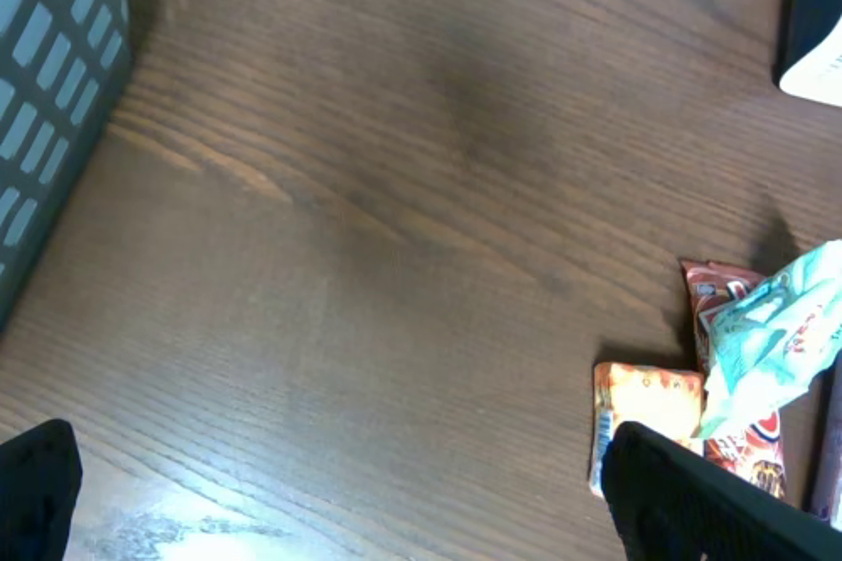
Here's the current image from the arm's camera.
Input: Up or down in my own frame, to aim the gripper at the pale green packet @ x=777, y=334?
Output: Down
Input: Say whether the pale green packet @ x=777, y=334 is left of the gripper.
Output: No
